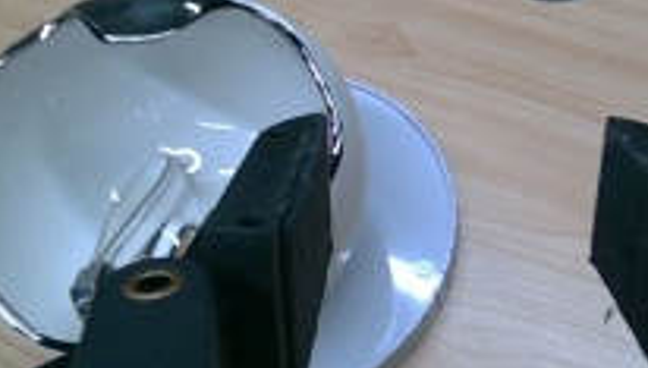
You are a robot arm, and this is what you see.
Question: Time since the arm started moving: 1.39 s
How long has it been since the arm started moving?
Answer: It has been 1.39 seconds since the arm started moving.

Question: From where the camera sits, does point <319, 23> lie nearer than point <127, 7>? True or false?
Answer: false

Question: Looking at this photo, is point <73, 67> or point <492, 42> farther from where the picture was taken? Use a full sentence.
Answer: Of point <73, 67> and point <492, 42>, the one farther from the camera is point <492, 42>.

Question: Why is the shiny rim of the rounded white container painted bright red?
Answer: The rim isn't red; it is a shiny silver colour.

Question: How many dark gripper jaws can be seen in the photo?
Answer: Two jaws.

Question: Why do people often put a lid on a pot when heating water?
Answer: A lid keeps heat in, so the water boils sooner.

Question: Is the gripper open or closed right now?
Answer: It is open.

